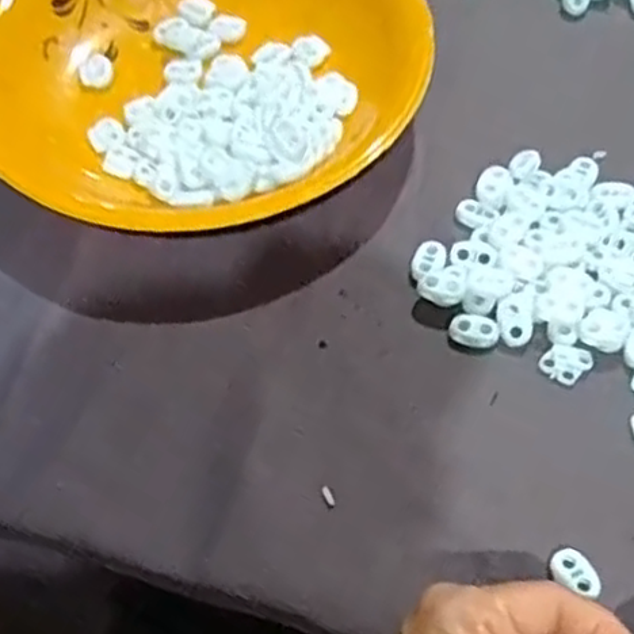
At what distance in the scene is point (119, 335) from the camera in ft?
1.405

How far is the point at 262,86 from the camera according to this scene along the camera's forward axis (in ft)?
1.638

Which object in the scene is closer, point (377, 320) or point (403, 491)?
point (403, 491)

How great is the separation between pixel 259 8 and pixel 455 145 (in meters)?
0.151

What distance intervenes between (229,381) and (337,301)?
0.225 feet

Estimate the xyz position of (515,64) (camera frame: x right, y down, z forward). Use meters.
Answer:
(0.111, -0.141, 0.534)

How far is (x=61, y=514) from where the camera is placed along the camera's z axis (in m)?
0.375

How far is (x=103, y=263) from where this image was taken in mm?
455

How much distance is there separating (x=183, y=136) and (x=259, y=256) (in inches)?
3.08

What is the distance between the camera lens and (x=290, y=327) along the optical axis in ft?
1.414

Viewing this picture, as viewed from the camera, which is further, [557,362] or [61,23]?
[61,23]

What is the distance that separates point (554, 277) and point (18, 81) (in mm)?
301

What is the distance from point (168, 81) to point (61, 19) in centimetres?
8.2

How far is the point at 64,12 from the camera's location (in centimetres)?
54.1

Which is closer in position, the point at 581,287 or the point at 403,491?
the point at 403,491

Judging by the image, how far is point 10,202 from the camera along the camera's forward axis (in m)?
0.476

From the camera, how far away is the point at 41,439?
1.315ft

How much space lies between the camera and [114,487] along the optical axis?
0.383m

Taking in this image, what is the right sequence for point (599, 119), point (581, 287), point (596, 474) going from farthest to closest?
point (599, 119) > point (581, 287) > point (596, 474)

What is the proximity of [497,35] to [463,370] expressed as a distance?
23.0 cm

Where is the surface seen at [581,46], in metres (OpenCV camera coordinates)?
(0.150, -0.152, 0.540)

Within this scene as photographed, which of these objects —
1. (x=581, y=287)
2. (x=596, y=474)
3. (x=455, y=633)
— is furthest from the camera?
(x=581, y=287)

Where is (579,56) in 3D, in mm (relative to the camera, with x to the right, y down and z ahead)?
(147, -145, 535)
